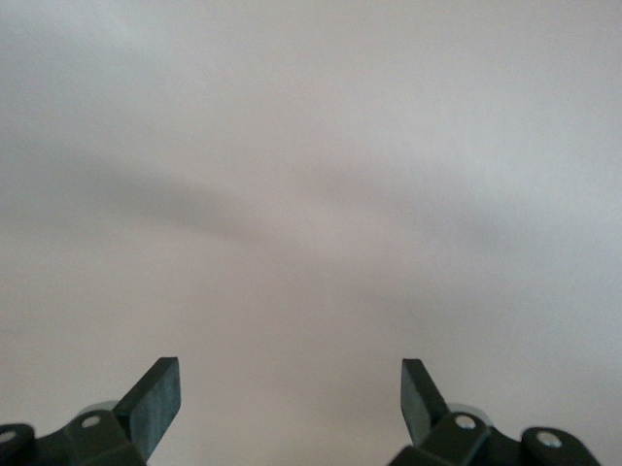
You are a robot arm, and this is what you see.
Q1. So is point [16, 77] further from the camera than 400mm, would you say?
A1. No.

Q2. How far does point [552, 299] lie from the point of view of this shot, in mm? Roughly is fine. Just the number.
A2. 361

Q3. What distance separates point [588, 46] from the camera, in mm? Roughly is fine. Just the number.
A3. 289

Q4. Estimate how far from the lens point [213, 311] is. Answer in mm. Roughly is fine. Just the number.
A4. 336

Q5. I want to know how far point [591, 280] is from the camera. Answer in mm. Roughly is fine. Just the number.
A5. 357

